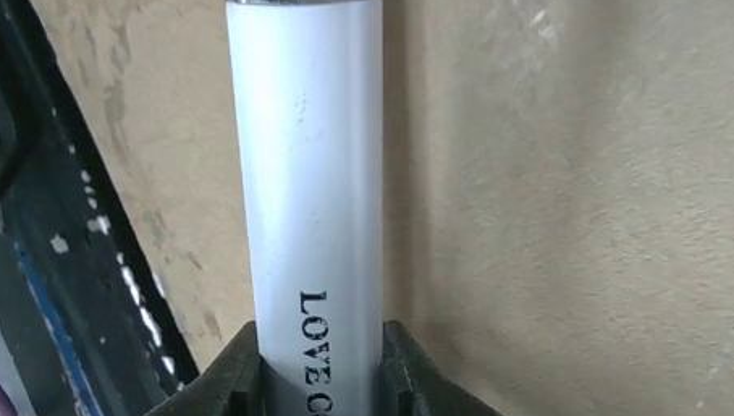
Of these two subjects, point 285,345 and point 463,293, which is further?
point 463,293

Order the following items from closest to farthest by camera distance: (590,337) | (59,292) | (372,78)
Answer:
(372,78), (590,337), (59,292)

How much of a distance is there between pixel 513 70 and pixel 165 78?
106 millimetres

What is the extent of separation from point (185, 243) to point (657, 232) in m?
0.134

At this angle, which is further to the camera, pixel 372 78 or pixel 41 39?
pixel 41 39

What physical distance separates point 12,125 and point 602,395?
0.207 m

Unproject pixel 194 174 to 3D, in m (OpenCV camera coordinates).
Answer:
(-0.049, -0.009, 0.195)

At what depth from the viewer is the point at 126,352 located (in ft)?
0.764

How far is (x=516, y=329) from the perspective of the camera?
13.9cm

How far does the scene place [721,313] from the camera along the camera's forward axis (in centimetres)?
11.4

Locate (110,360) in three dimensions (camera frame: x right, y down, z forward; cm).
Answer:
(-9.2, 5.4, 24.1)

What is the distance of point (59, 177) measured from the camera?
239 mm

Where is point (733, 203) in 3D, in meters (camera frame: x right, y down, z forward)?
(0.056, -0.001, 0.110)

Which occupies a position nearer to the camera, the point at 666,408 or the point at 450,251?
the point at 666,408

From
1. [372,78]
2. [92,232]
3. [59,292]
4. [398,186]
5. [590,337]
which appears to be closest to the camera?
[372,78]

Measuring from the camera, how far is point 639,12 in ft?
0.375

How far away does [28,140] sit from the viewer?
0.239 m

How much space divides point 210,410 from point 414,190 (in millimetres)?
72

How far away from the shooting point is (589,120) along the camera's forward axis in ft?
0.401

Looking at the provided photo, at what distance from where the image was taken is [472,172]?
0.139 metres

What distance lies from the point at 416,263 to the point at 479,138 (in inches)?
1.24

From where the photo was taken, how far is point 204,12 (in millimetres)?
180
